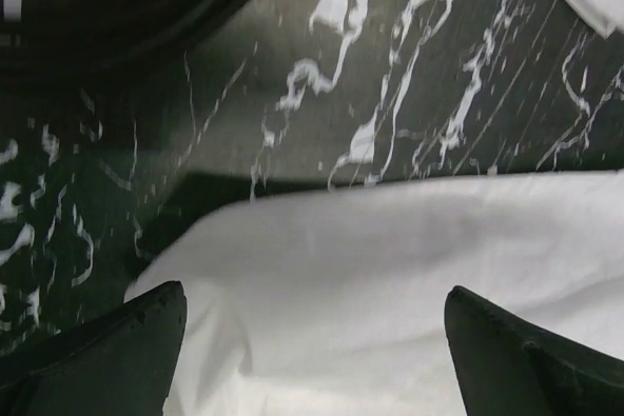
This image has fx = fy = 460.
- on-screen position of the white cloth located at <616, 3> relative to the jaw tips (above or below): Above.
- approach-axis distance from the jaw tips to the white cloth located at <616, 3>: 141 mm.
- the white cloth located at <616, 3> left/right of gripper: Right.
